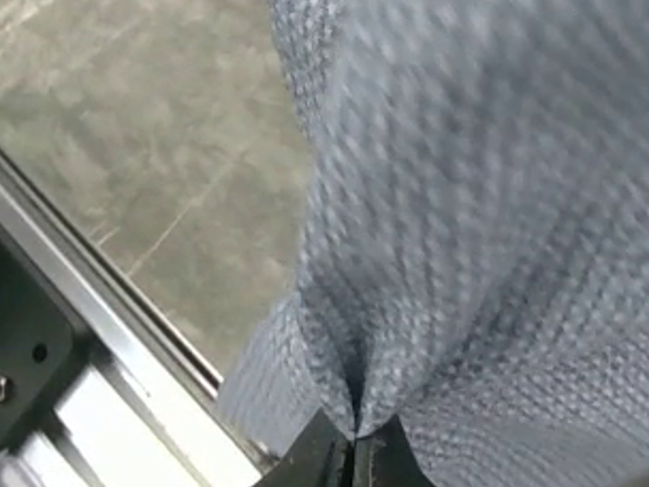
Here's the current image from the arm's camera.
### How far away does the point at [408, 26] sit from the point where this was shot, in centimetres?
Its depth is about 10.2 centimetres.

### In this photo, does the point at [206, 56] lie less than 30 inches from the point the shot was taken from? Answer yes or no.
Yes

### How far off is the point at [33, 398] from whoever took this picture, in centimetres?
The depth is 28.2 centimetres.

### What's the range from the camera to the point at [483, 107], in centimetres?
The point at [483, 107] sits about 10.6 centimetres away.

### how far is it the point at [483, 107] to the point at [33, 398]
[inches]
8.7 inches or so.

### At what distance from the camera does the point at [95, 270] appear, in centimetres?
The camera is 29.4 centimetres from the point at [95, 270].

